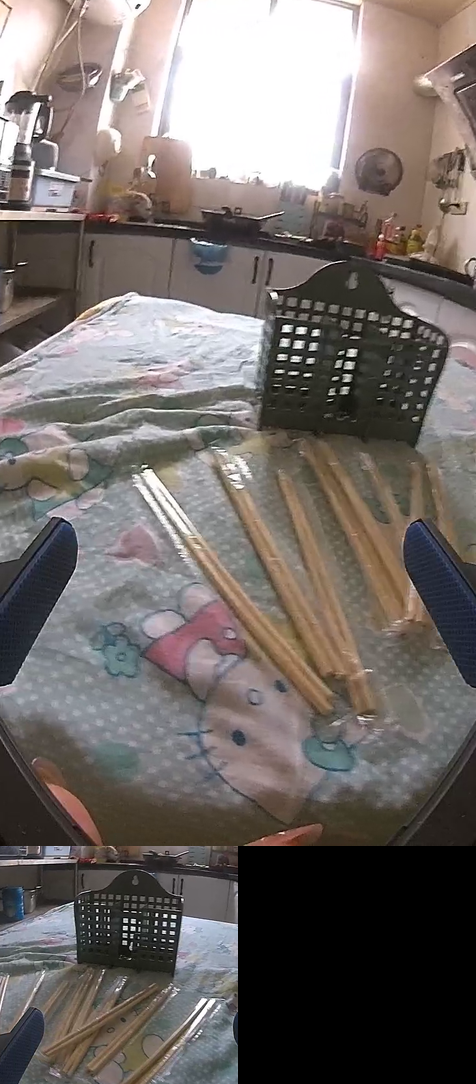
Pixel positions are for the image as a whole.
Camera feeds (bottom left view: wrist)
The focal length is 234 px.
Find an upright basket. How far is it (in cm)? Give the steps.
Pixel: (127, 928)
Edge pixels: (74, 912), (180, 926)
Size in pixels = √((180 − 74)² + (926 − 912)²) = 107 px
True size ≈ 17.5 cm
Distance = focal length × true size ÷ size in pixels = 234 × 17.5 ÷ 107 = 38.3 cm
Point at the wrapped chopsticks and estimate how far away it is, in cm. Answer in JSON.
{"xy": [102, 1020], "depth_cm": 25.5}
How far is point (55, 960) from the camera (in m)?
0.400
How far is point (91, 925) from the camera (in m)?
0.385
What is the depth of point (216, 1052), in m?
0.210
